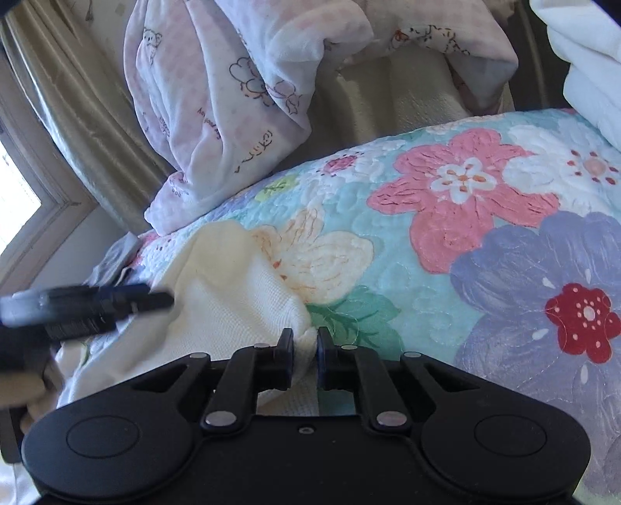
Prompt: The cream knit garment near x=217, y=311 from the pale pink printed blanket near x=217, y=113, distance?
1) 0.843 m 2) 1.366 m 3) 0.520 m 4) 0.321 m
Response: 4)

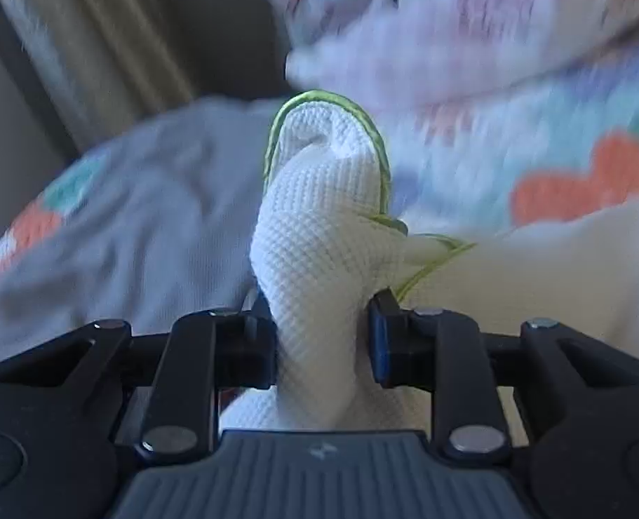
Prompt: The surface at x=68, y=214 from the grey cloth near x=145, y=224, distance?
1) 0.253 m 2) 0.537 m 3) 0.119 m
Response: 3)

